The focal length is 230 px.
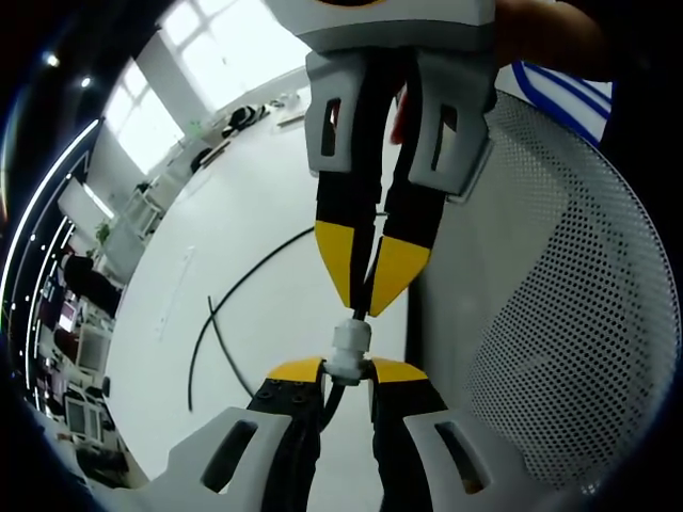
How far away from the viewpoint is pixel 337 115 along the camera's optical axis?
0.276ft

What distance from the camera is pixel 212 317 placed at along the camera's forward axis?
37.2 centimetres

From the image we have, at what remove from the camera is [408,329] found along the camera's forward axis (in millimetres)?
260

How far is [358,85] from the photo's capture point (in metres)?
0.071

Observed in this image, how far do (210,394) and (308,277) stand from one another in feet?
0.904

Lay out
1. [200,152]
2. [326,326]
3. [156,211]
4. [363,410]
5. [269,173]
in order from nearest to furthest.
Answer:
[363,410] → [326,326] → [269,173] → [200,152] → [156,211]

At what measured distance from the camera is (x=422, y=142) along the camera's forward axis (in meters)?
0.068

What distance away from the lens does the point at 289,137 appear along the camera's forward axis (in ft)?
2.411

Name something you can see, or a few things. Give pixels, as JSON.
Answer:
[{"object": "small white cable gland", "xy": [349, 344]}]

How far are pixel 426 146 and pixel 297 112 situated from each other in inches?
41.38

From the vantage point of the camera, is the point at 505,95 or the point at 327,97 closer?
the point at 327,97

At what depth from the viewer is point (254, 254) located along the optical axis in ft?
1.399

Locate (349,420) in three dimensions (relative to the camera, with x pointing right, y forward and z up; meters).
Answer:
(0.005, 0.214, -0.192)

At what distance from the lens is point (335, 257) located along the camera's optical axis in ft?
0.327

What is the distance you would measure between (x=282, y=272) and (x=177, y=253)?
481 millimetres

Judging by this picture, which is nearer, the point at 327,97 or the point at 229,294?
the point at 327,97

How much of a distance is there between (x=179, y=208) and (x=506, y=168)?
3.713 feet

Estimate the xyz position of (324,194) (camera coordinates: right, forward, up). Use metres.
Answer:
(-0.009, 0.093, 0.027)
